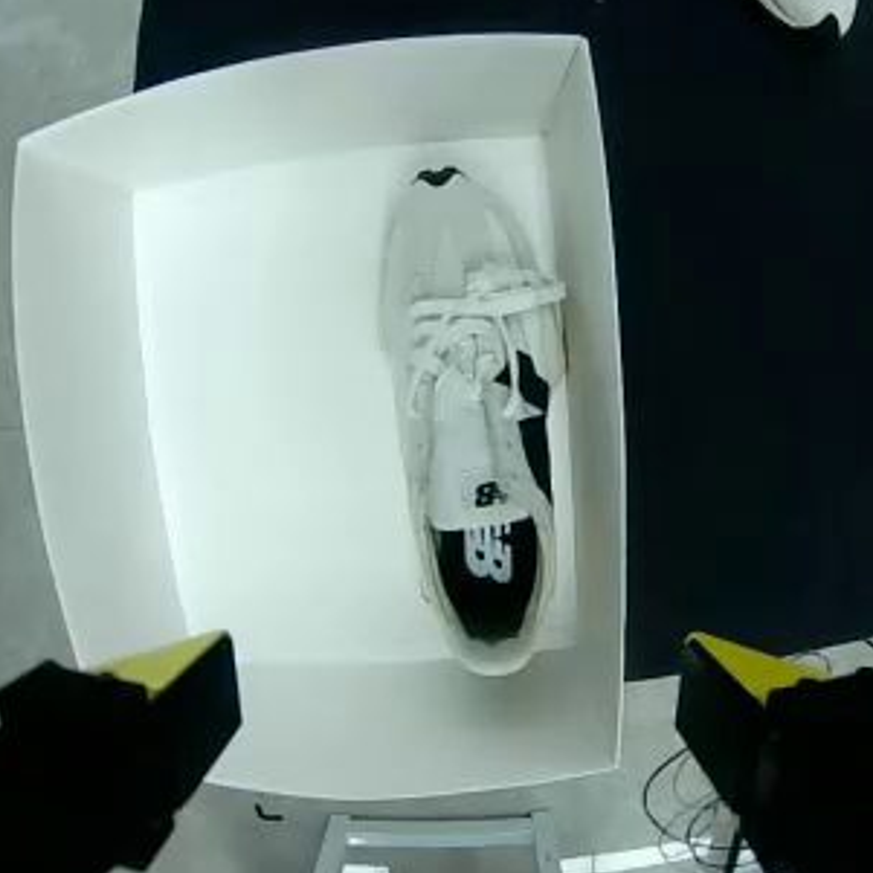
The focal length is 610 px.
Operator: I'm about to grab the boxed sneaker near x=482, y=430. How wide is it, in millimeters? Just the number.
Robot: 84
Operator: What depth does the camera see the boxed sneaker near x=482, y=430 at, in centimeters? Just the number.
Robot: 31.9
